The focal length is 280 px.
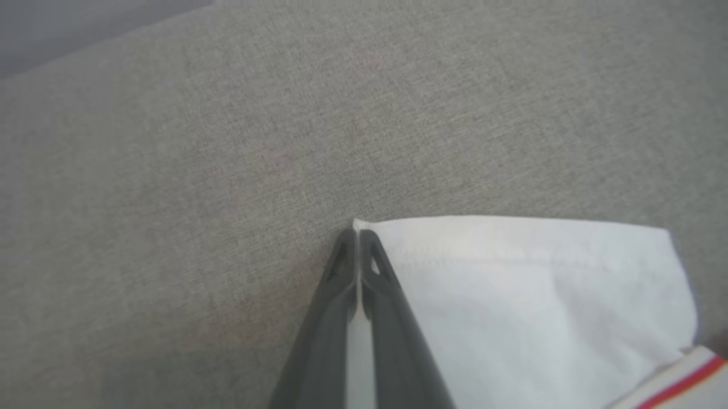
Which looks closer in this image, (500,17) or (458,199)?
(458,199)

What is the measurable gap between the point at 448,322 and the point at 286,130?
9.8 cm

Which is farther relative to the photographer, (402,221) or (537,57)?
(537,57)

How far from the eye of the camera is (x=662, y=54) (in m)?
0.15

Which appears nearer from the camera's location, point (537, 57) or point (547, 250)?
point (547, 250)

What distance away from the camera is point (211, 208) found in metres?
0.11

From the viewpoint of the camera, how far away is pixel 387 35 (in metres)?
0.14

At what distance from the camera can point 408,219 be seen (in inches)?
4.51

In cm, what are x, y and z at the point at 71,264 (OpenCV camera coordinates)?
(-10.8, 2.4, 9.8)

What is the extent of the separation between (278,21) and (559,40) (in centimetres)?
14.6

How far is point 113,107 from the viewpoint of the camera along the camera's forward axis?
0.373 ft

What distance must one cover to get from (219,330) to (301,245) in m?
0.04

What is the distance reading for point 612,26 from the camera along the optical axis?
0.501 feet

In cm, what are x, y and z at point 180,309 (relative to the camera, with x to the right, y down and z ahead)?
(-6.6, 3.9, 9.9)

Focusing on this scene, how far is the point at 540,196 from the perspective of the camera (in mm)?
123

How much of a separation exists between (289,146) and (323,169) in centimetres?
1.7

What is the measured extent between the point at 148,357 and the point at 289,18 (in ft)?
0.50

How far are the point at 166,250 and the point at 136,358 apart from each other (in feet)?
0.12

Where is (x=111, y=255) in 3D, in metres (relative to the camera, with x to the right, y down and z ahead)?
(-0.093, 0.020, 0.101)

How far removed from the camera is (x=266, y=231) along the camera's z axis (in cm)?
10.8

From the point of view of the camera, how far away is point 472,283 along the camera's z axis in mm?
106
